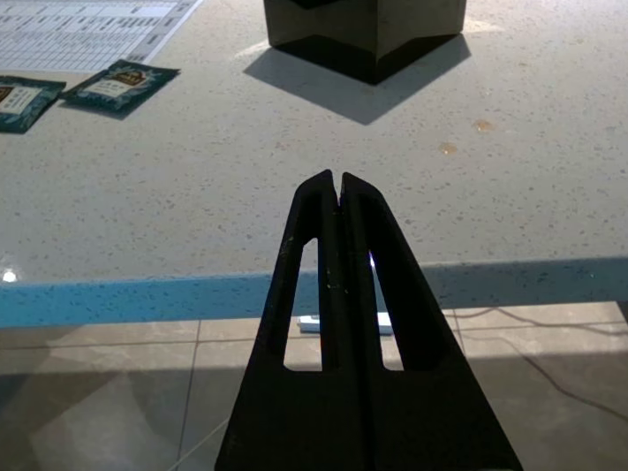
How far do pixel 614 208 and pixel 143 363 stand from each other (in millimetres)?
1275

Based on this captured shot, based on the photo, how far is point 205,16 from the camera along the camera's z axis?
0.62 metres

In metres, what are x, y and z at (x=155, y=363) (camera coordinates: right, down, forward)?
(-0.398, 0.318, 1.419)

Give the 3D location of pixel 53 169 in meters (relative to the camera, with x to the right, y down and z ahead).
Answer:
(-0.191, -0.049, 0.408)

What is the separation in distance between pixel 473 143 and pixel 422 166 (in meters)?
0.05

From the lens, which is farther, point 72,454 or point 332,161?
point 72,454

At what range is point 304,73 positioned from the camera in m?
0.51

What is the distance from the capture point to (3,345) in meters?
1.49

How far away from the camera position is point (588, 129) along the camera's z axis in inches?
16.40

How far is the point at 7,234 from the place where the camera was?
0.35 metres

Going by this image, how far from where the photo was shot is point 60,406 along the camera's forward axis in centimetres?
135.2

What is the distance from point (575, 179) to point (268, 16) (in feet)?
1.01

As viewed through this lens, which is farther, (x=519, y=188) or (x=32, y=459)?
(x=32, y=459)

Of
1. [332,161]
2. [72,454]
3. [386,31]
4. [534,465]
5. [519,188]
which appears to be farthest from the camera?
[72,454]

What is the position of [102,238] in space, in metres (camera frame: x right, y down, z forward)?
(-0.132, 0.001, 0.349)

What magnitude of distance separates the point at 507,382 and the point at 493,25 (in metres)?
0.93

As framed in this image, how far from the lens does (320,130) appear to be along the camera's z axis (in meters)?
0.43

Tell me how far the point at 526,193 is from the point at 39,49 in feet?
1.64

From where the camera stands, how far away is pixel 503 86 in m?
0.47

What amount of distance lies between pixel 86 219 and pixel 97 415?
44.03 inches

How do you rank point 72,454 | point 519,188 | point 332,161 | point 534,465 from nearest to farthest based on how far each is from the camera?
point 519,188 → point 332,161 → point 534,465 → point 72,454

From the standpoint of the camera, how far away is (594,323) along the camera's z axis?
1.36 m

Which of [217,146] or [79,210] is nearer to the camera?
[79,210]
